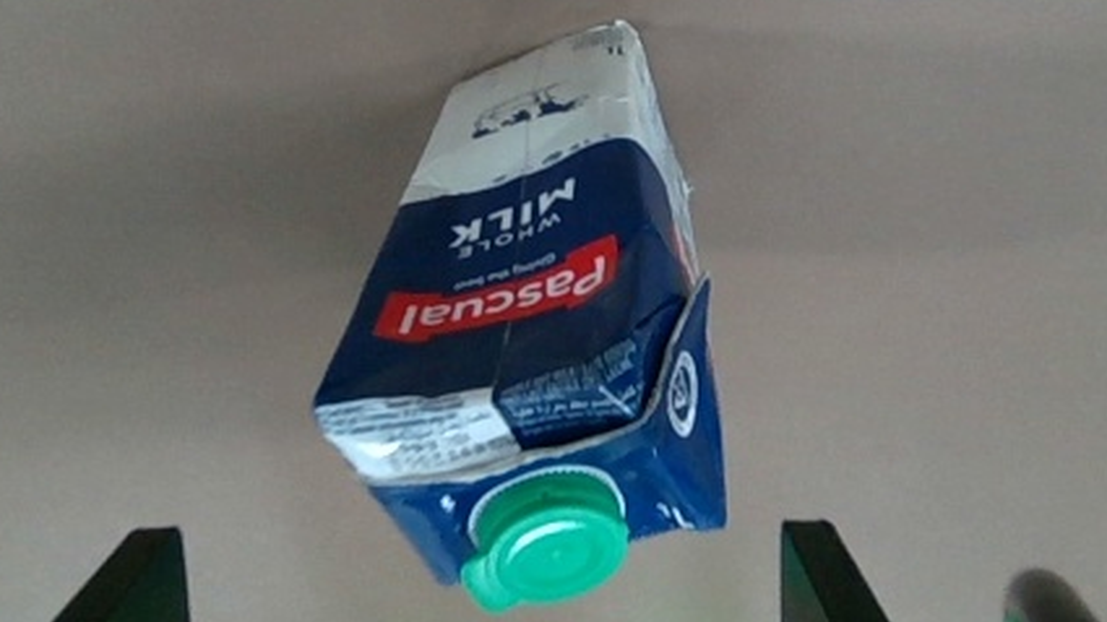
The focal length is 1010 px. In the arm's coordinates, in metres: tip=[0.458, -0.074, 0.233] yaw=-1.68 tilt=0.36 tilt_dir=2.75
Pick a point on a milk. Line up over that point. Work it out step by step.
Milk: pixel (532, 339)
Spot straight below the gripper: (514, 387)
Error right in the picture ≈ 0.002 m
Error up in the picture ≈ 0.002 m
Picture right, in the arm's axes = (cos(yaw), sin(yaw)) = (cos(-1.68), sin(-1.68)) = (-0.109, -0.994)
Picture up, in the arm's axes = (-sin(yaw), cos(yaw)) = (0.994, -0.109)
Move = error right × picture right + error up × picture up = 0.002 × (-0.109, -0.994) + 0.002 × (0.994, -0.109) = (0.002, -0.002) m
Target = tip + move = (0.458, -0.074) + (0.002, -0.002) = (0.460, -0.076) m
Distance to move = √(0.002² + (-0.002)²) = 0.003 m
Lined up already (within 0.02 m)? 0.003 < 0.02, so yes
